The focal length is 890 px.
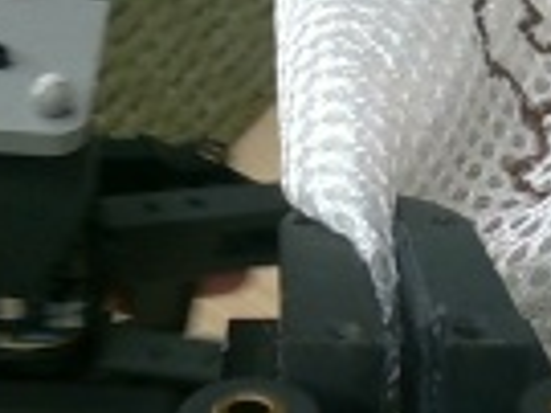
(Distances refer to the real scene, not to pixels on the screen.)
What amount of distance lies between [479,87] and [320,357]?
0.082 m

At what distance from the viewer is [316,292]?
0.086 meters

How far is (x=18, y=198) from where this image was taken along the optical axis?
0.139m

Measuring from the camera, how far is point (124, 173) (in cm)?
20.8

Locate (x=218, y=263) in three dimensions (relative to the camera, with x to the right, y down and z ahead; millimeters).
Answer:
(-13, 13, 201)

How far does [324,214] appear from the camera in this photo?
103mm

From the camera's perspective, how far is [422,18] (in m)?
0.137

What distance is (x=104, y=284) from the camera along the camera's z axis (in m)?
0.193

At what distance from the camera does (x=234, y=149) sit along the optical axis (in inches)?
14.08

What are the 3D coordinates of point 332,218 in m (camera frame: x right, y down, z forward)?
(0.007, 0.001, 0.101)

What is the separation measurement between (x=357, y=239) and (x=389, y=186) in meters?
0.015

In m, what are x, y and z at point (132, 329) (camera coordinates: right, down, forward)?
(-0.027, 0.024, 0.171)

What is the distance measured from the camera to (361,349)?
0.077 metres

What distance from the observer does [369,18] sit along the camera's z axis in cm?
12.9

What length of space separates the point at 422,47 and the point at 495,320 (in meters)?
0.066

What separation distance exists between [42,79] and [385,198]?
0.170 feet

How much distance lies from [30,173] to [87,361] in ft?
0.137
